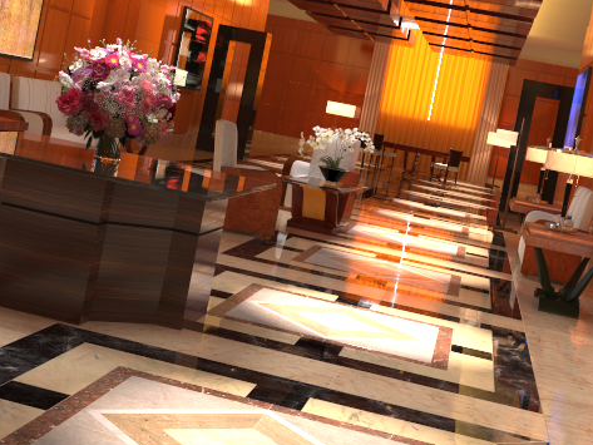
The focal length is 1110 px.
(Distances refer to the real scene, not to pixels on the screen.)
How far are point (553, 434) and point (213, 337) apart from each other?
66.5 inches

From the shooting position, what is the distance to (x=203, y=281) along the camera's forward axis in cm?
593

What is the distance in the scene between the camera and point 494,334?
24.3 ft

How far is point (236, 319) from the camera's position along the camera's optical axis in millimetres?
6215

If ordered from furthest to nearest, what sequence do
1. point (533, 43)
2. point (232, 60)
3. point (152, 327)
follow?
point (533, 43) → point (232, 60) → point (152, 327)

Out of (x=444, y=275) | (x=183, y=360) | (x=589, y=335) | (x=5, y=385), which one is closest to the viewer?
(x=5, y=385)

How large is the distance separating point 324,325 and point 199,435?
8.35 feet

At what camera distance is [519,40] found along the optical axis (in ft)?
71.0

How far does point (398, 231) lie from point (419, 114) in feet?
64.3

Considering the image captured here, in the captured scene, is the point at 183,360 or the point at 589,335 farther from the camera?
the point at 589,335

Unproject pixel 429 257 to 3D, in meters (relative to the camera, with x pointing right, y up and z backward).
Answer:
(1.30, -0.34, -11.03)

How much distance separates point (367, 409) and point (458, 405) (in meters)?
0.59

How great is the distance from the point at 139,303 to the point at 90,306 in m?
0.27

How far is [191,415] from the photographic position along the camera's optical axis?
4269 mm

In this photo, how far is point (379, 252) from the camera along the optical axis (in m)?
10.6

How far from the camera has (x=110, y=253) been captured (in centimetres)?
545

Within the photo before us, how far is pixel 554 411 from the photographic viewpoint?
18.2 feet

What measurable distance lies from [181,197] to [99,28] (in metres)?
11.6

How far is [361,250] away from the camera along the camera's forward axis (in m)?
10.5

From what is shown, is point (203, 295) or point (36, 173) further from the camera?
point (203, 295)

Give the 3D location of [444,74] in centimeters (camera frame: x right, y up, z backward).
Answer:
(428, 429, -3209)

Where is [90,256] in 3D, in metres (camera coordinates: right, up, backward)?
(-0.98, -0.16, -5.28)

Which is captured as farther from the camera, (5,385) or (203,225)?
(203,225)
